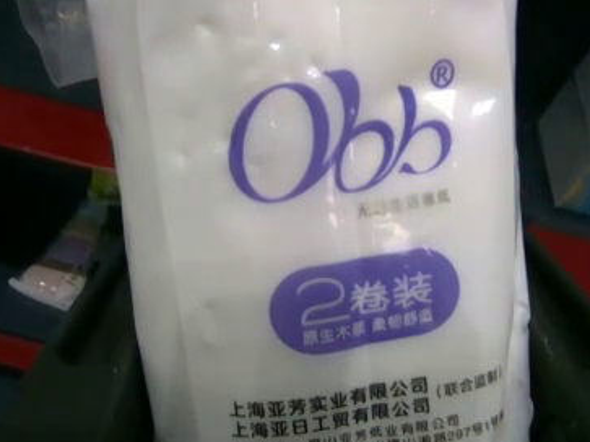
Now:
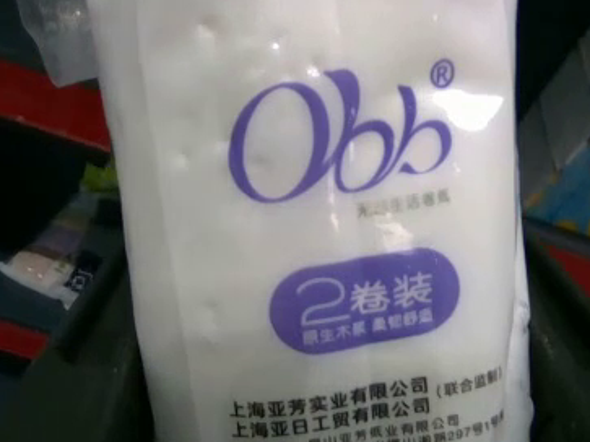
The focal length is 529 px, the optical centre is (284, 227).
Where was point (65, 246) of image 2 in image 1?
[76, 257]
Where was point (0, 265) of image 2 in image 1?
[12, 281]
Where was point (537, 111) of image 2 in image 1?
[571, 90]
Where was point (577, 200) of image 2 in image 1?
out of view
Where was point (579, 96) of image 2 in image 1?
out of view
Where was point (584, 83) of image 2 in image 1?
out of view
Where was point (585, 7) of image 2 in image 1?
out of view
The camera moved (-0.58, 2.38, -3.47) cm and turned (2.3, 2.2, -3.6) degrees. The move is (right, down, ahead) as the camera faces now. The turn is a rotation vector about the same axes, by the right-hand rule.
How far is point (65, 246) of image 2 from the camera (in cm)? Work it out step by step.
In image 1: (76, 257)
Lens distortion: small
With the camera's turn undone = (76, 257) rotated by (-2.3, -2.2, 3.6) degrees = (49, 265)
Shift in y = 265 - 246 = 19 px
Pixels from centre = 265 - 227 = 38 px
Depth = (focal length × move down - pixels from centre × move ahead) / shift = (529 × 2.38 - 38 × (-3.47)) / 19 = (1259.02 - (-131.86)) / 19 = 1390.88 / 19 = 73.2 cm
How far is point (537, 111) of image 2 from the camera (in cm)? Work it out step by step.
In image 1: (571, 90)
Lens distortion: small
With the camera's turn undone = (571, 90) rotated by (-2.3, -2.2, 3.6) degrees = (550, 132)
Shift in y = 132 - 111 = 21 px
Pixels from centre = 132 - 227 = -95 px
Depth = (focal length × move down - pixels from centre × move ahead) / shift = (529 × 2.38 - (-95) × (-3.47)) / 21 = (1259.02 - 329.65) / 21 = 929.37 / 21 = 44.3 cm
